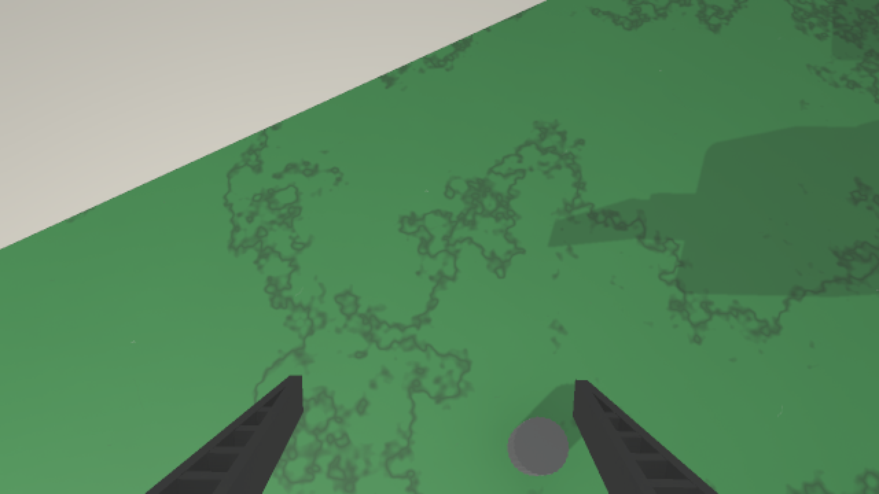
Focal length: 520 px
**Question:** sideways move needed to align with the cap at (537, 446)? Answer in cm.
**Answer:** Something like 4.5 centimetres right.

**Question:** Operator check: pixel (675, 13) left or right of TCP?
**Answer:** Looks like right.

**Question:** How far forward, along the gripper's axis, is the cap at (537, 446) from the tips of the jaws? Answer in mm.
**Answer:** 87 millimetres in the pointing direction.

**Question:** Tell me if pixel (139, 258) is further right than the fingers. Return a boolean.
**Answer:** false

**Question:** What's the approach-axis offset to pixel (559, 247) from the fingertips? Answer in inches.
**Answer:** Approximately 6.9 inches.

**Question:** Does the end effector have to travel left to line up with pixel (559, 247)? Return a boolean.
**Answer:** false

